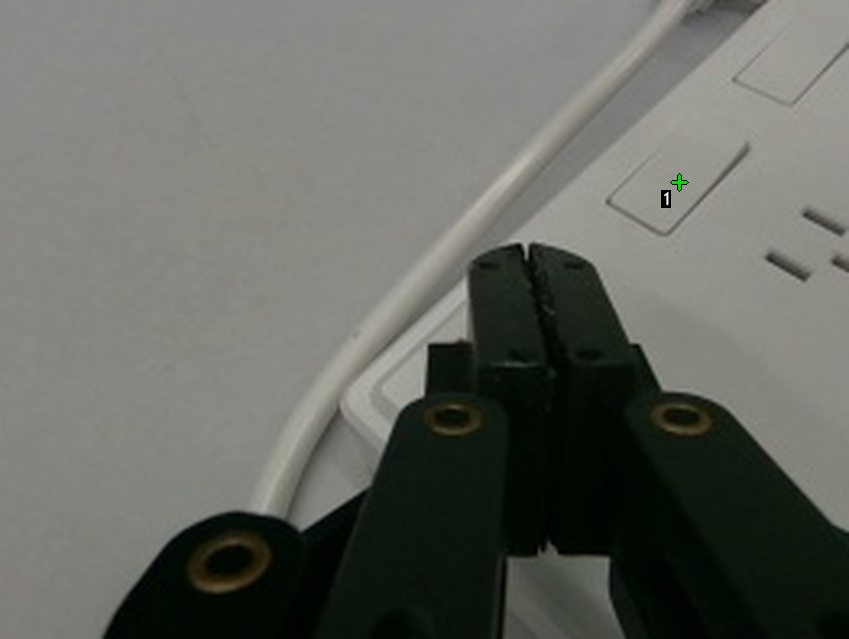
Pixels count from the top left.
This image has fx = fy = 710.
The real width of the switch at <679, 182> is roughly 1.3 centimetres.
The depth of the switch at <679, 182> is 13.5 centimetres.
